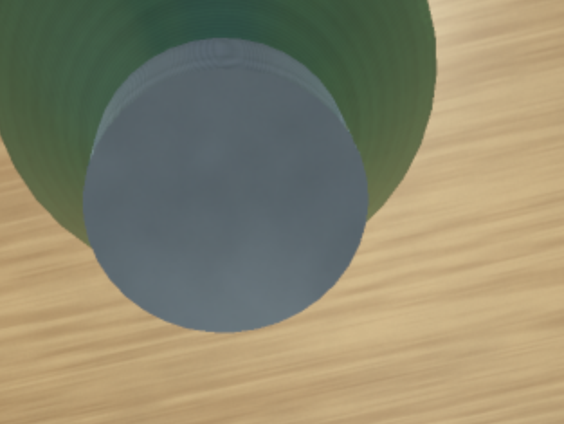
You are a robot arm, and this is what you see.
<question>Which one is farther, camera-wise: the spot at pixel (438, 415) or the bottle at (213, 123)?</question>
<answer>The spot at pixel (438, 415)</answer>
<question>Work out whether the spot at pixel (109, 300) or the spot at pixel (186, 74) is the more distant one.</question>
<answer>The spot at pixel (109, 300)</answer>
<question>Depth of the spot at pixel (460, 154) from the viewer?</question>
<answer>About 27.0 cm</answer>
